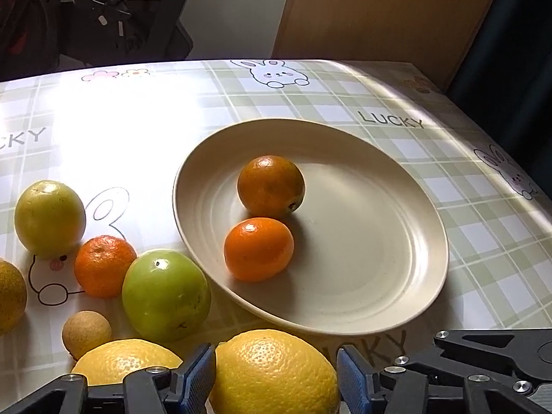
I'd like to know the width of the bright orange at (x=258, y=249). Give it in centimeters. 4.0 centimeters wide.
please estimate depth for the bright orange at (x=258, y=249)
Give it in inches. About 8.2 inches from the camera.
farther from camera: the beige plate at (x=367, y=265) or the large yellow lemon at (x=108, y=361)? That would be the beige plate.
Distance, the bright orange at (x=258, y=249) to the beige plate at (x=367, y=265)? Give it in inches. Estimated: 3.5 inches.
